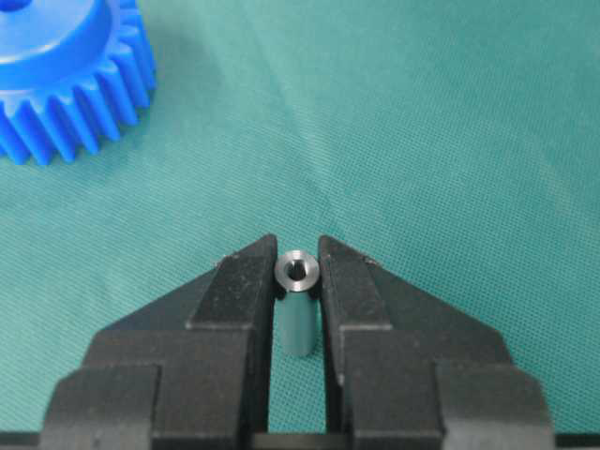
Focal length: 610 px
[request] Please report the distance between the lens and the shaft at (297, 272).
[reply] 14.4 cm
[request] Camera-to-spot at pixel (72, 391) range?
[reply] 8.0 cm
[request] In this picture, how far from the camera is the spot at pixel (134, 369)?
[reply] 8.3 cm
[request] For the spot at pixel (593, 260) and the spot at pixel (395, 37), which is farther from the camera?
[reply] the spot at pixel (395, 37)
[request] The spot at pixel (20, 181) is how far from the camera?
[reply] 22.4 cm
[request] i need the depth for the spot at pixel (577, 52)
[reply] 25.2 cm
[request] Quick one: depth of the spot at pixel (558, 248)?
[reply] 20.8 cm
